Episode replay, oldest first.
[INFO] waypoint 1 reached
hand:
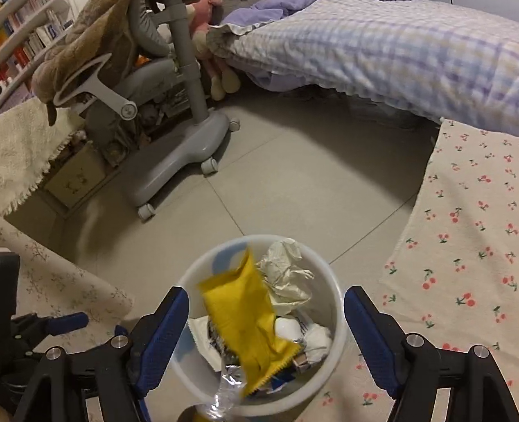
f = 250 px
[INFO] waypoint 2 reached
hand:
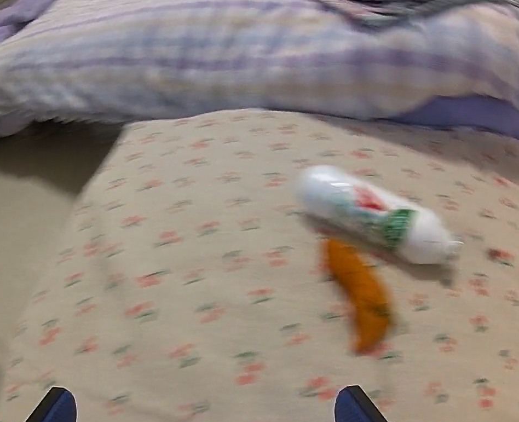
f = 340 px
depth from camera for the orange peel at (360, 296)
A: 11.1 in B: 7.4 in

B: 7.4 in

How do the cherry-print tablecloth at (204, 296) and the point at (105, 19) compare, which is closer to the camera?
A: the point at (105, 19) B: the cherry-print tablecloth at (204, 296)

B: the cherry-print tablecloth at (204, 296)

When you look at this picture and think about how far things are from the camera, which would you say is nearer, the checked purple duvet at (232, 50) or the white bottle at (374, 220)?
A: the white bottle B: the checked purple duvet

A: the white bottle

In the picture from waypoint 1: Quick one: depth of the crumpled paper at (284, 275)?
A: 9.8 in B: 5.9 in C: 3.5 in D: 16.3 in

A: 9.8 in

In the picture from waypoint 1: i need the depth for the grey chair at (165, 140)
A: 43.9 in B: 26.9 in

A: 43.9 in

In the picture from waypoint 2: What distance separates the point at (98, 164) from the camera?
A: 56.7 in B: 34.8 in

B: 34.8 in

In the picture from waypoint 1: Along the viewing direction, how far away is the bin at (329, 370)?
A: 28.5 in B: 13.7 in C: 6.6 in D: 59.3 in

C: 6.6 in

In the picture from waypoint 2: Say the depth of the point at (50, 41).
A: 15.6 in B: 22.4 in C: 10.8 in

B: 22.4 in

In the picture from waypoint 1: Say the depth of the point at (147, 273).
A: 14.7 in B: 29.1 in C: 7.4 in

B: 29.1 in

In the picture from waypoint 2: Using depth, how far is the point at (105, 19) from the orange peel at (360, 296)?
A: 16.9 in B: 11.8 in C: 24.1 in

C: 24.1 in

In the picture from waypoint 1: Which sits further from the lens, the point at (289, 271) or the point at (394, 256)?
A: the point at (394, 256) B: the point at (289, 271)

B: the point at (289, 271)

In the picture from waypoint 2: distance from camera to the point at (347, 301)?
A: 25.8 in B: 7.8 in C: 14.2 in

B: 7.8 in

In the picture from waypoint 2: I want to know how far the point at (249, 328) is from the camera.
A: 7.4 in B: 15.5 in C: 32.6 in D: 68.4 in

A: 7.4 in

